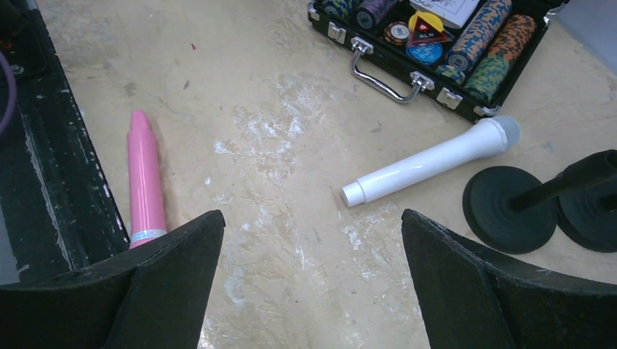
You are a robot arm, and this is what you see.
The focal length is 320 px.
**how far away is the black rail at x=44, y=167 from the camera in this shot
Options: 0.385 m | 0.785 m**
0.385 m

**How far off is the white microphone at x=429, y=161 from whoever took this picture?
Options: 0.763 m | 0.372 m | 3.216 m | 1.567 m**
0.372 m

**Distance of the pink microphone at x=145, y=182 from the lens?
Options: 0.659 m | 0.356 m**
0.356 m

